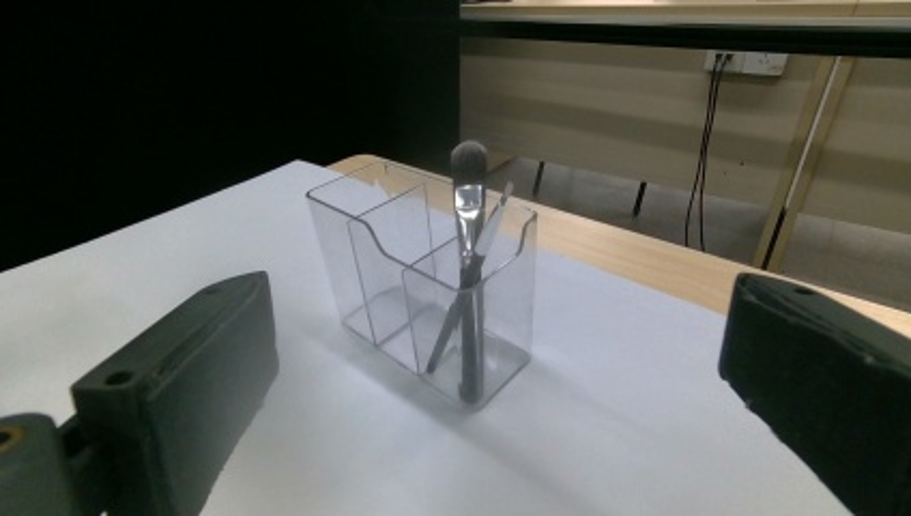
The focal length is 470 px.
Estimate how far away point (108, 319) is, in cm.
35.2
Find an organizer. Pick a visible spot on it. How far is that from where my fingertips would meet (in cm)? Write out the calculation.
Where the fingertips would meet: pixel (491, 284), depth ~ 11.2 cm
Organizer: pixel (383, 220), depth ~ 27.2 cm
Ahead = object depth - fingertip depth = 27.2 - 11.2 = 16.0 cm
Right of the fingertips ~ -5.0 cm
Down from the fingertips ~ -2.8 cm
Total distance = sqrt(ahead**2 + right**2 + down**2) = sqrt(16.0**2 + (-5.0)**2 + (-2.8)**2) = 17.0 cm
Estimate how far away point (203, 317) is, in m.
0.070
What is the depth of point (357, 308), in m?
0.296
